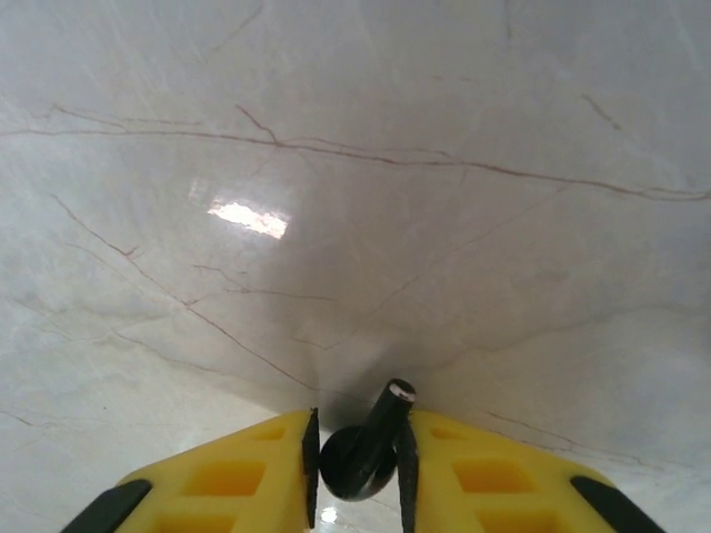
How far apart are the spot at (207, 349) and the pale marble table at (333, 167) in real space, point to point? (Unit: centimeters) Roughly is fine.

5 cm

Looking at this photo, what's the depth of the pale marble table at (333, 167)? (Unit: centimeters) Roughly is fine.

7 cm

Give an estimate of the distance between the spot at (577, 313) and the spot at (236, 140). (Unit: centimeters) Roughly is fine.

6 cm

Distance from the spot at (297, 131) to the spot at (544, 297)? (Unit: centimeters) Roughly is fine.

5 cm

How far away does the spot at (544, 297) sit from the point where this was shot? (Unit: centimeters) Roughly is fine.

7 cm

